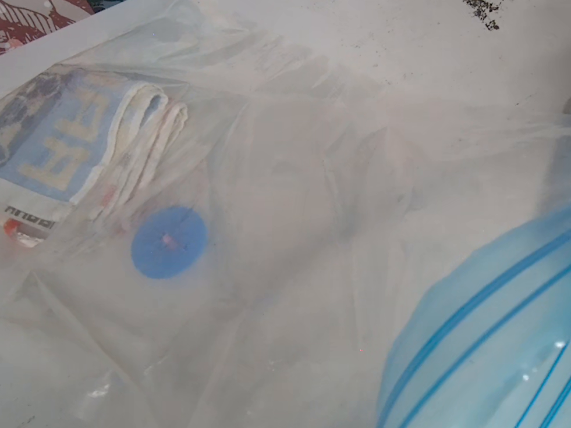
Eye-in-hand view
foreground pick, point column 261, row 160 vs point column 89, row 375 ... point column 89, row 375
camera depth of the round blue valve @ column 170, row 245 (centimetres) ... 31.0
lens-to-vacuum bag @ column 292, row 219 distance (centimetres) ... 29.8
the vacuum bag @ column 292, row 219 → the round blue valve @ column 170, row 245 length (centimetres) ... 9.0
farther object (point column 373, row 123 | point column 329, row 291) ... point column 373, row 123
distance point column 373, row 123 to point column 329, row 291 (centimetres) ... 14.0
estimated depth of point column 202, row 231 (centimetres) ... 31.0
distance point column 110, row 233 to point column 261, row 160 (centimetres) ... 12.3
